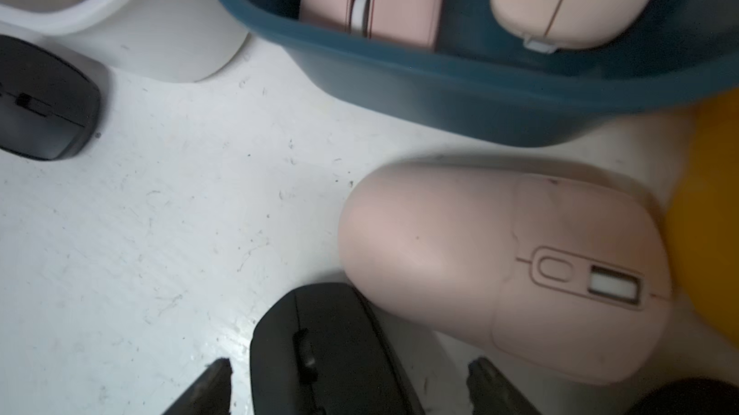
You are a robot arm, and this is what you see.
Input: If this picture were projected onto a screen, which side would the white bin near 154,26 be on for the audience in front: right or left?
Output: left
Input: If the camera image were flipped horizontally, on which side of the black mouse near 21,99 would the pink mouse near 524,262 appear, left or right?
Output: left
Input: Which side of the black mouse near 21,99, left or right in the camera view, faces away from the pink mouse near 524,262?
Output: left
